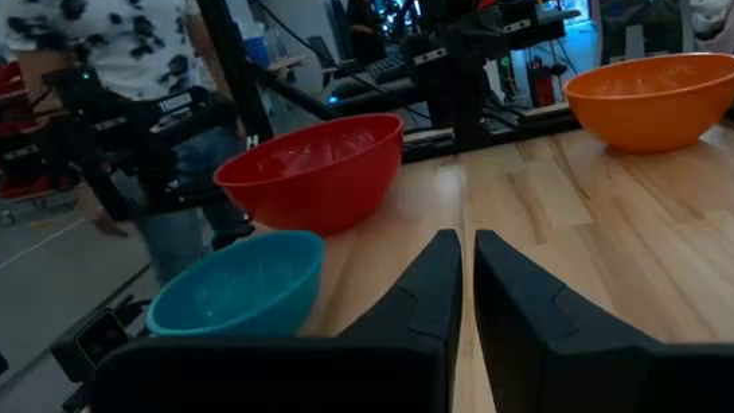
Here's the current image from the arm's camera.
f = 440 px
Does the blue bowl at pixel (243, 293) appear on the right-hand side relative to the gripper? no
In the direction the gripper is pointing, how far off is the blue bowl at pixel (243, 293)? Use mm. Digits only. 263
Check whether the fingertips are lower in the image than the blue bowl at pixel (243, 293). no
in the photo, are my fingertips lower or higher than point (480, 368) higher
